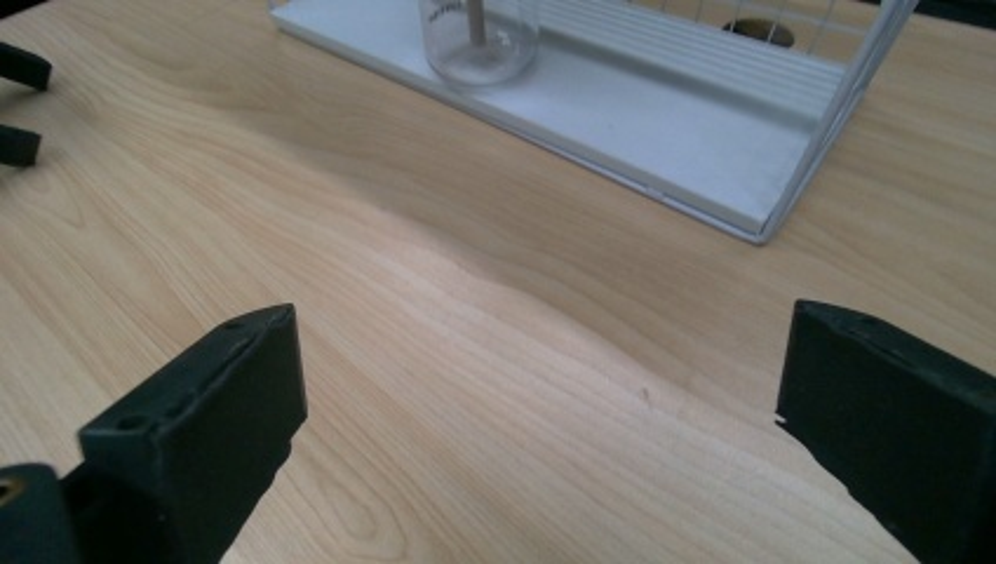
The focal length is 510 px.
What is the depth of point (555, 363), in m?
0.219
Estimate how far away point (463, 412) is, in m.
0.209
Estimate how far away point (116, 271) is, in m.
0.264
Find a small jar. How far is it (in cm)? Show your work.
Pixel: (478, 31)
Edge pixels: (424, 43), (536, 43)
Apparent size = 536 - 424 = 112 px
Actual size ≈ 6.7 cm
Depth = focal length * actual size / apparent size = 510 * 6.7 / 112 = 30.5 cm
